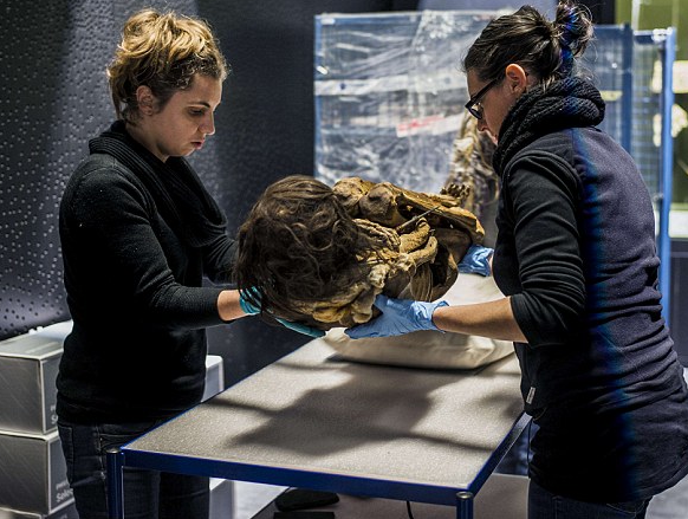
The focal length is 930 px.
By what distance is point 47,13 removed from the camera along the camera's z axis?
110 inches

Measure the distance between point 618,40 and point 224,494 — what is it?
2.49 meters

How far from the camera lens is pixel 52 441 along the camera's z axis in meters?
2.55

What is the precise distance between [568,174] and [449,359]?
92 centimetres

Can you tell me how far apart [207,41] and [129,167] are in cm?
33

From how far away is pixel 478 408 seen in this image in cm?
204

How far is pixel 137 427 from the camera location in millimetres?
1983

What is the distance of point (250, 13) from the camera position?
411cm

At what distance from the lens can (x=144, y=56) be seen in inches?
76.4

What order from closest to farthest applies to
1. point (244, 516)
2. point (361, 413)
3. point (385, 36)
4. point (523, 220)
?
1. point (523, 220)
2. point (361, 413)
3. point (244, 516)
4. point (385, 36)

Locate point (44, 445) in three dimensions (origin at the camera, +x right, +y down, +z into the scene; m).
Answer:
(-0.82, 0.50, 2.54)

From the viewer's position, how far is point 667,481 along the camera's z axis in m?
1.58

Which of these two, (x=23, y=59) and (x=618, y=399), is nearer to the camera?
(x=618, y=399)

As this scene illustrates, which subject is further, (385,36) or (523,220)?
(385,36)

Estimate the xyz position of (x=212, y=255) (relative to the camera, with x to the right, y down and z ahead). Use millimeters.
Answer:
(-321, -9, 2267)

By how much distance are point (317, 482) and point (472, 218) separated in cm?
85

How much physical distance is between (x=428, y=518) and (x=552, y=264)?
44.1 inches

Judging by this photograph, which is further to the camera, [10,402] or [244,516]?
[244,516]

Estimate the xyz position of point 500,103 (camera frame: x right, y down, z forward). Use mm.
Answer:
(287, -286, 1704)

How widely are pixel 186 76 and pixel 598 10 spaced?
152 inches

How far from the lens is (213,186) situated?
12.7ft

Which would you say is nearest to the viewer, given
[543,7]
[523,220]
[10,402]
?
[523,220]

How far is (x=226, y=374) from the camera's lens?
406cm
